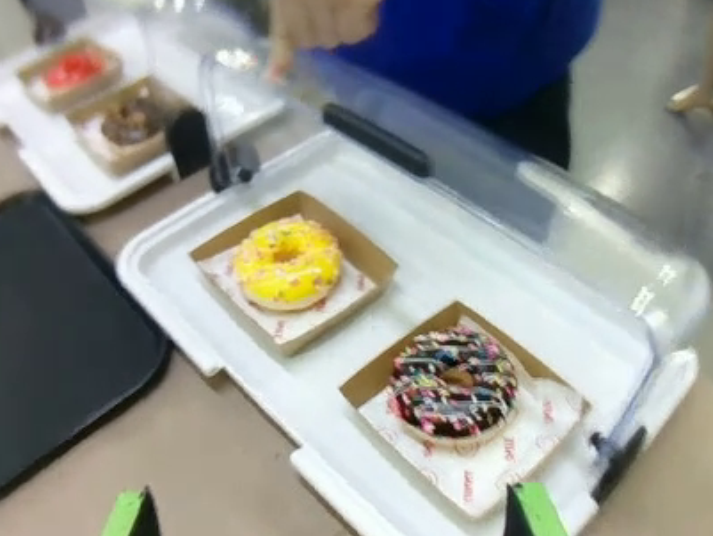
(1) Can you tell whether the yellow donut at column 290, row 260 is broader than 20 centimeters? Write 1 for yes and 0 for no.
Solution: 0
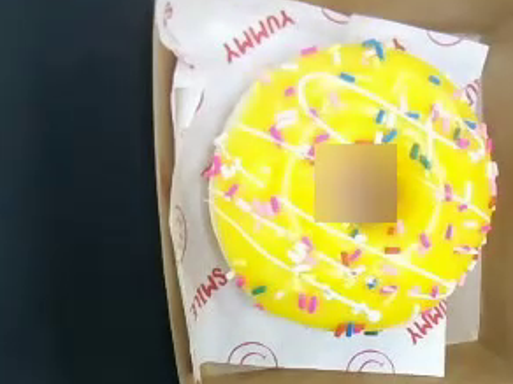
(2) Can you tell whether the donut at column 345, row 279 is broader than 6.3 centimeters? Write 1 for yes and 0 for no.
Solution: 1
